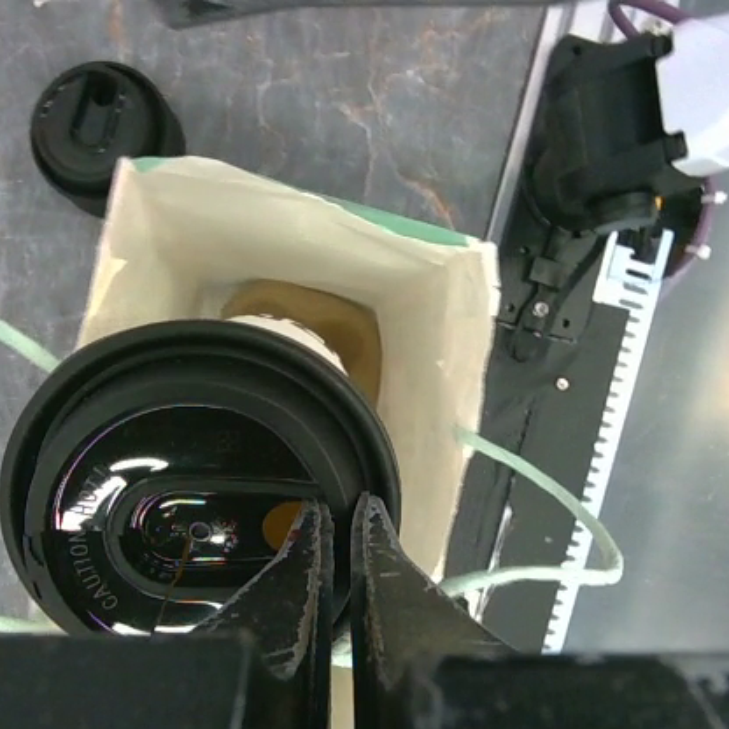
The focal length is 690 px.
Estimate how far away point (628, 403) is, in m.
0.487
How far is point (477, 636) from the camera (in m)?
0.078
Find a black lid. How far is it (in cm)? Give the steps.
Pixel: (100, 114)
Opposite edges: (42, 174), (154, 89)
Apparent span = sqrt((154 - 42)^2 + (174 - 89)^2) = 141 px
True span ≈ 8.6 cm
Depth = focal length * true span / apparent span = 690 * 8.6 / 141 = 42.1 cm
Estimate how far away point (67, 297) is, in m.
0.455
